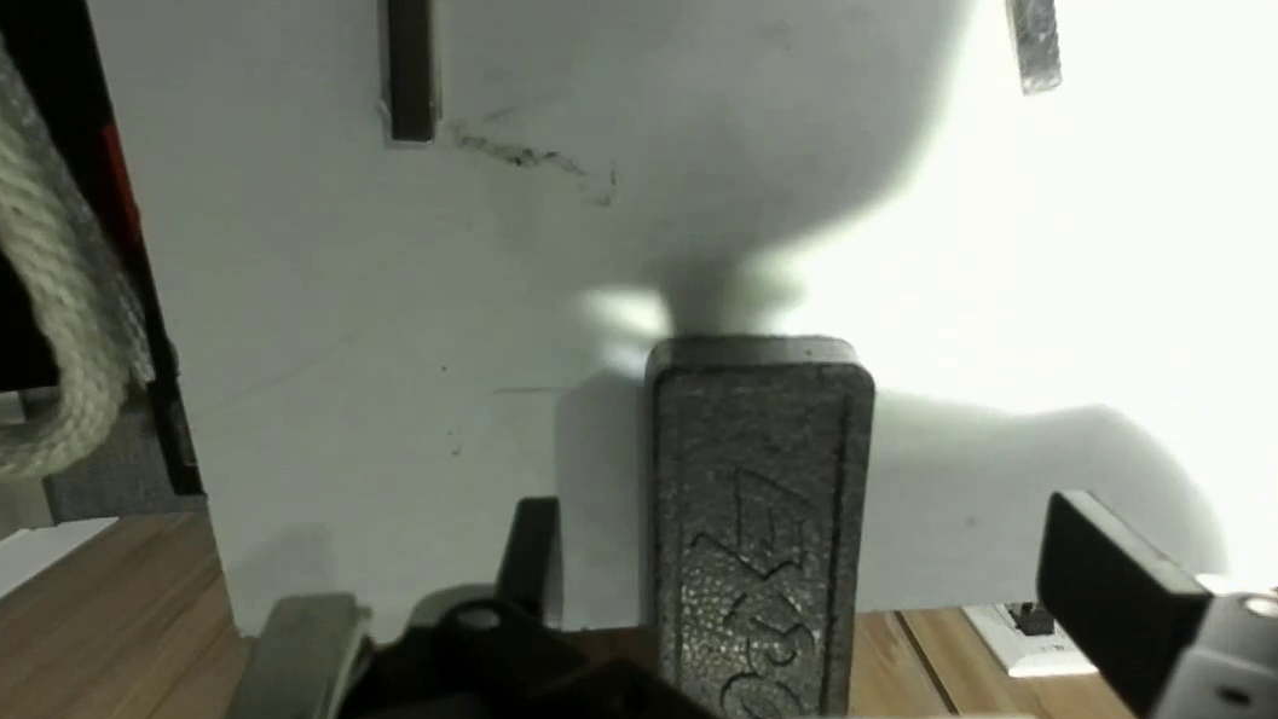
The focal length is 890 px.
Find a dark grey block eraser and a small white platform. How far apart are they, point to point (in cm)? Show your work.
Dark grey block eraser: pixel (763, 483), depth ≈ 21.8 cm
Small white platform: pixel (358, 338), depth ≈ 22.6 cm
Offset in the image plane ≈ 10.8 cm
Depth offset = 22.6 - 21.8 = 0.8 cm
Total distance = sqrt(offset in the image plane^2 + depth offset^2) = sqrt(10.8^2 + 0.8^2) = 10.8 cm
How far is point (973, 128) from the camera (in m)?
0.208
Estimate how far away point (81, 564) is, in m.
0.969
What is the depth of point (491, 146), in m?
0.211
